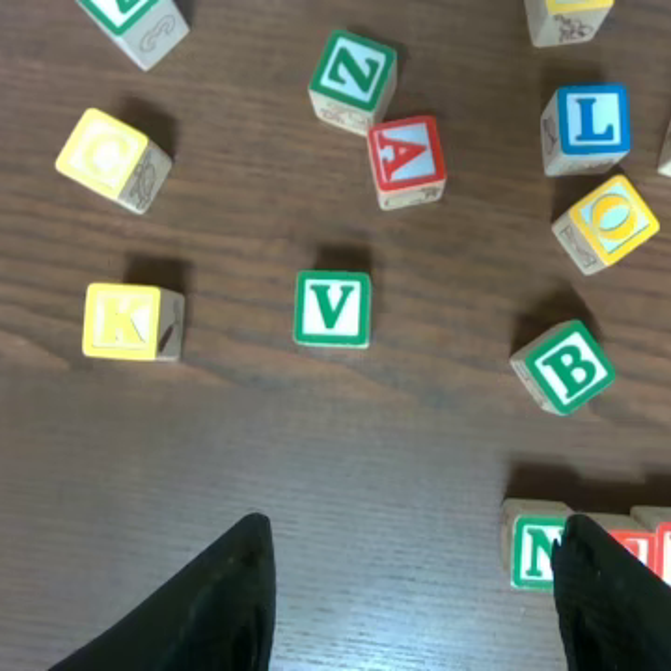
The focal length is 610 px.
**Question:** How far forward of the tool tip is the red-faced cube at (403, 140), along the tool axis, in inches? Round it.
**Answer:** 8in

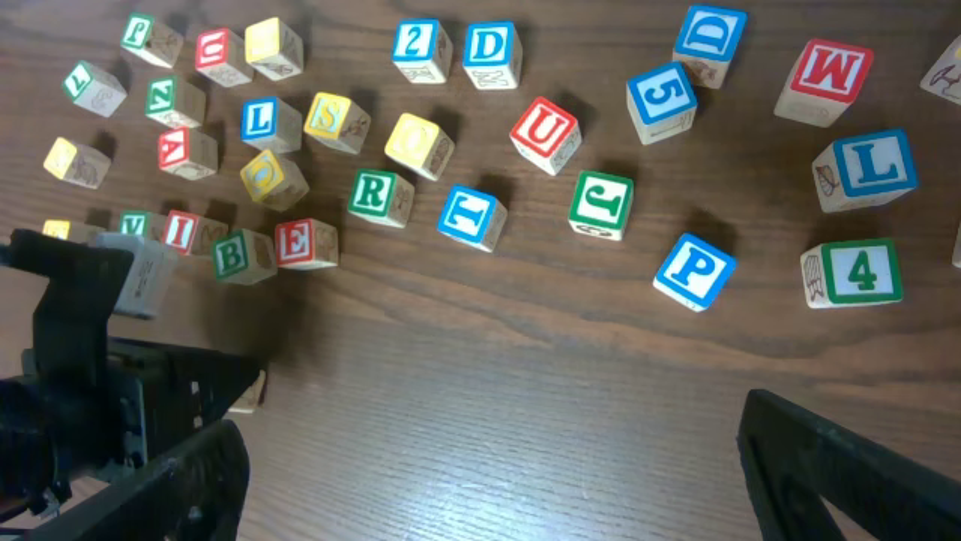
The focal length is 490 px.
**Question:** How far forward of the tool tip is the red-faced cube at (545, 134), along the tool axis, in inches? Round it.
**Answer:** 9in

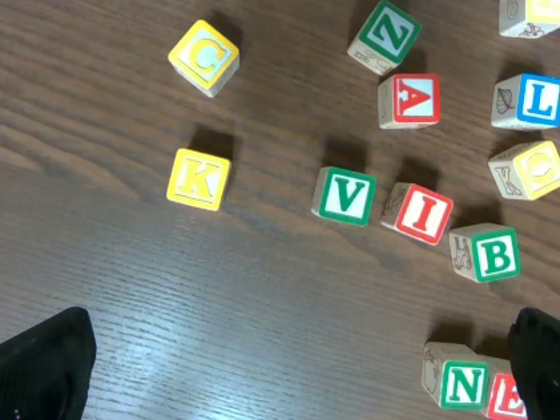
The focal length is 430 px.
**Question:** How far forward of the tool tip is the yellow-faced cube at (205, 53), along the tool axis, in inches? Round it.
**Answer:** 7in

